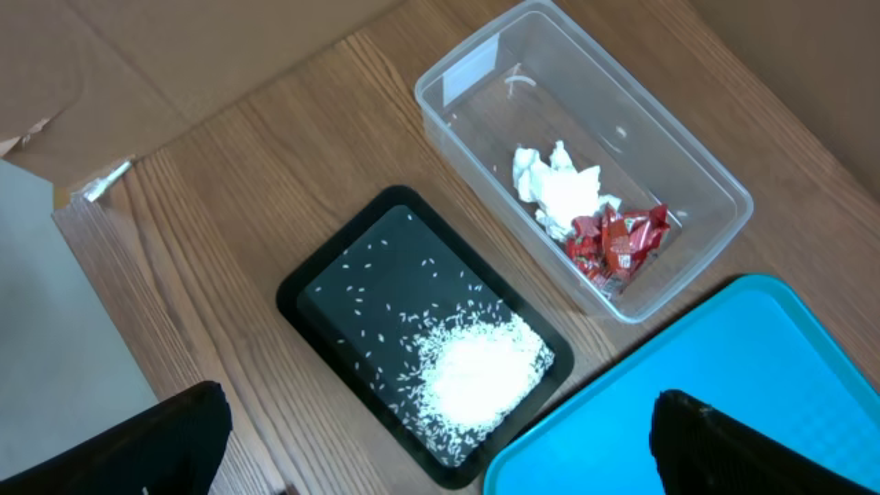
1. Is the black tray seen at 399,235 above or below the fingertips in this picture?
The black tray seen at 399,235 appears above the fingertips in the picture.
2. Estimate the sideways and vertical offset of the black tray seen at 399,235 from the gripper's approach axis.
Shift 48 mm left and 137 mm down.
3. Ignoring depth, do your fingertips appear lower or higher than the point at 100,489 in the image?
In the image, the fingertips appear higher than the point at 100,489.
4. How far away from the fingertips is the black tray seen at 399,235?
I'd put it at 417 mm.
